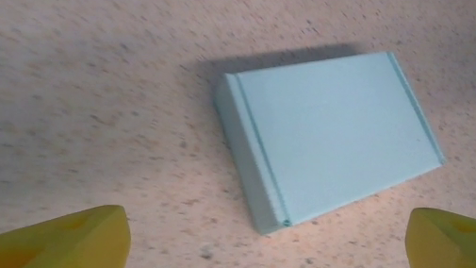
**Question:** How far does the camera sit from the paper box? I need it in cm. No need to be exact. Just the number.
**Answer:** 25

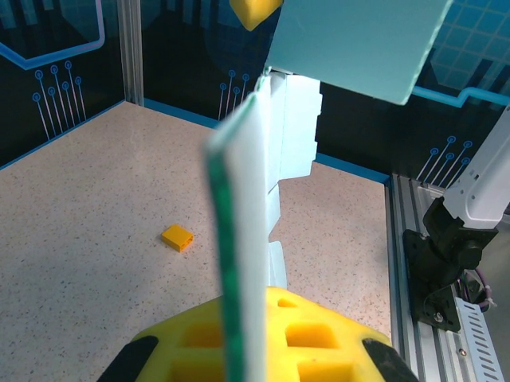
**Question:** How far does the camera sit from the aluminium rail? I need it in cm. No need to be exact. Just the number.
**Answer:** 54

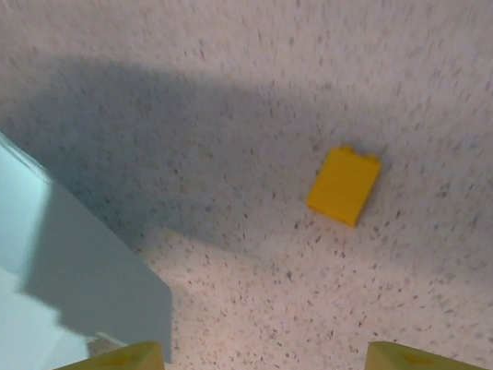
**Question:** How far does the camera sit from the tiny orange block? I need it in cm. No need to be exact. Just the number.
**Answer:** 21

